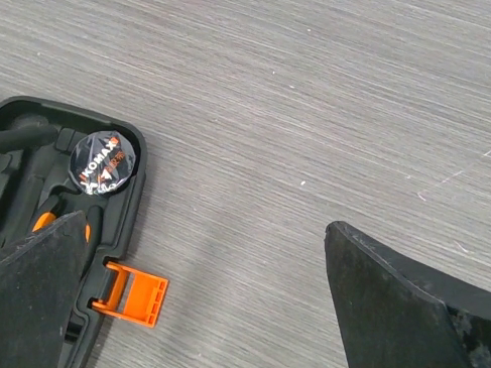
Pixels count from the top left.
Q: How far to the side of the end effector does the orange latch lie? Use a full sentence.
A: The left/right displacement of the orange latch relative to the tool tip is 4.5 centimetres left.
Q: How far to the side of the end effector does the disc near (104, 154) lie? Use a full sentence.
A: The left/right displacement of the disc near (104, 154) relative to the tool tip is 8.3 centimetres left.
Q: how much further does the gripper need to advance to be level with the disc near (104, 154)
Use a full sentence.
A: Along the gripper's pointing direction, the disc near (104, 154) lies ahead of the fingertips by 15.2 centimetres.
Q: I'd like the distance from the camera to the orange latch. Use a full sentence.
A: The image puts the orange latch at a depth of 32.9 centimetres.
